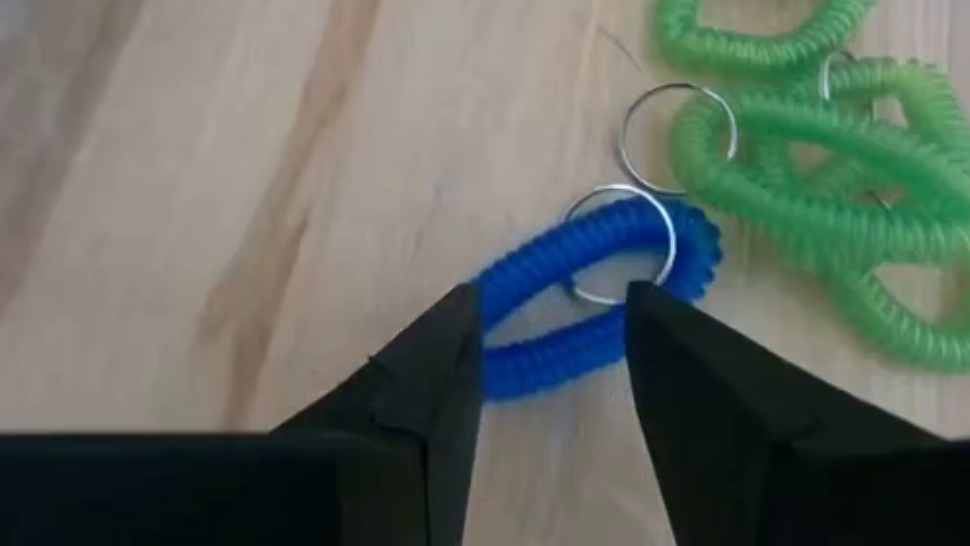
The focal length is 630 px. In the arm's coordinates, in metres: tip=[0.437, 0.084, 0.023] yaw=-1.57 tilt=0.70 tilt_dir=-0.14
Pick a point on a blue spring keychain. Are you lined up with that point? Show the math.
Blue spring keychain: at (539, 360)
Spot straight below the gripper: (529, 321)
Error right in the image ≈ 0.001 m
Error up in the image ≈ -0.008 m
Image right, in the arm's axes = (cos(yaw), sin(yaw)) = (cos(-1.57), sin(-1.57)) = (0.001, -1.000)
Image up, in the arm's axes = (-sin(yaw), cos(yaw)) = (1.000, 0.001)
Move = error right × image right + error up × image up = 0.001 × (0.001, -1.000) + (-0.008) × (1.000, 0.001) = (-0.008, -0.001) m
New position = tip + move = (0.437, 0.084) + (-0.008, -0.001) = (0.429, 0.083) m
Distance to move = √((-0.008)² + (-0.001)²) = 0.008 m
Lined up (within 0.02 m)? 0.008 < 0.02, so yes
